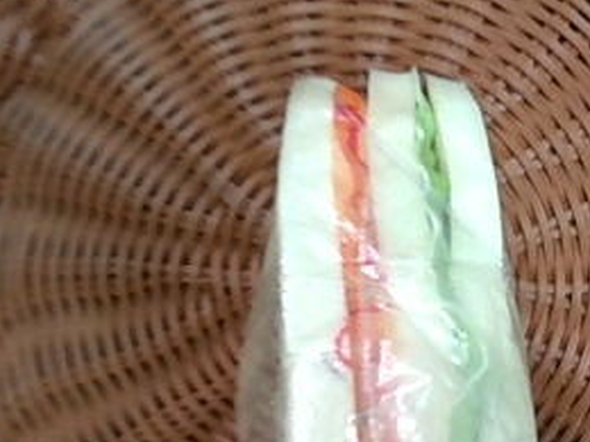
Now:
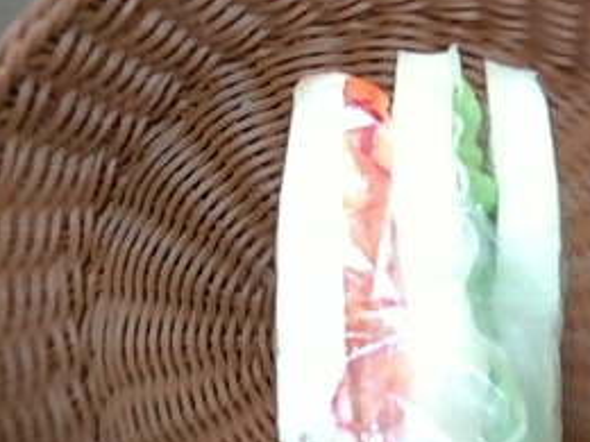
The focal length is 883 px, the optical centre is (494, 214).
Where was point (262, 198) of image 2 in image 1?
[227, 93]
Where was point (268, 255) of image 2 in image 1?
[233, 165]
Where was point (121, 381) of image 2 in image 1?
[22, 315]
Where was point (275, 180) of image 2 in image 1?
[242, 73]
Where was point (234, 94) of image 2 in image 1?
out of view
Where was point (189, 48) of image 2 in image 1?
out of view
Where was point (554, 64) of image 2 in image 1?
out of view
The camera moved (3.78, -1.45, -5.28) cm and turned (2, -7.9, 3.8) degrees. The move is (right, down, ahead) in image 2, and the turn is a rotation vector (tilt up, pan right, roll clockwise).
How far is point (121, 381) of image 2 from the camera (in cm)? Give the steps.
In image 1: (22, 315)
Lens distortion: small
With the camera's turn undone = (22, 315) rotated by (-2, 7.9, -3.8) degrees = (175, 365)
Disparity in x = 175 - 121 = 54 px
Pixels from centre = 175 - 494 = -319 px
Depth = (focal length * move right - pixels from centre * move ahead) / disparity = (883 * 3.78 - (-319) * (-5.28)) / 54 = (3337.74 - 1684.32) / 54 = 1653.42 / 54 = 30.6 cm
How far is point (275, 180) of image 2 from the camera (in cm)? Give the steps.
In image 1: (242, 73)
Lens distortion: small
With the camera's turn undone = (242, 73) rotated by (-2, 7.9, -3.8) degrees = (363, 121)
Disparity in x = 363 - 275 = 88 px
Pixels from centre = 363 - 494 = -131 px
Depth = (focal length * move right - pixels from centre * move ahead) / disparity = (883 * 3.78 - (-131) * (-5.28)) / 88 = (3337.74 - 691.68) / 88 = 2646.06 / 88 = 30.1 cm
